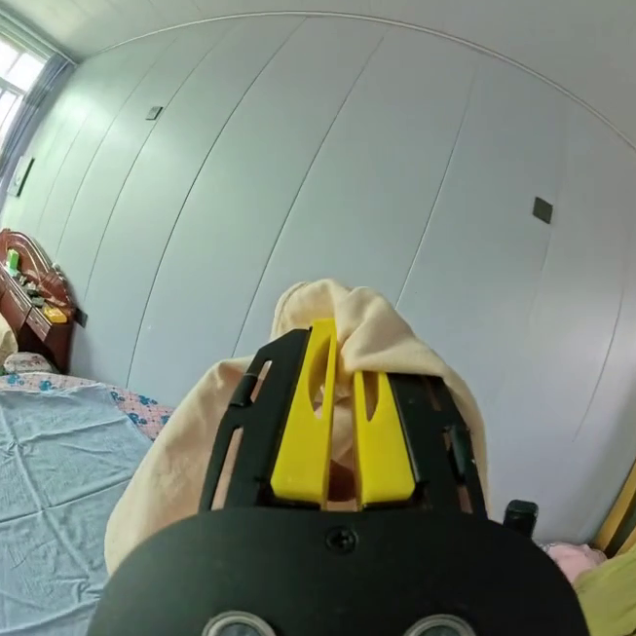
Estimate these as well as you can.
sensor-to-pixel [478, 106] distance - 3.8 ft
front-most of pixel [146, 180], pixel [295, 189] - pixel [295, 189]
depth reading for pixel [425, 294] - 4.1 ft
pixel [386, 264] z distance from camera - 4.2 ft
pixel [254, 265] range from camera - 4.6 ft
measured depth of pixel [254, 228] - 4.6 ft
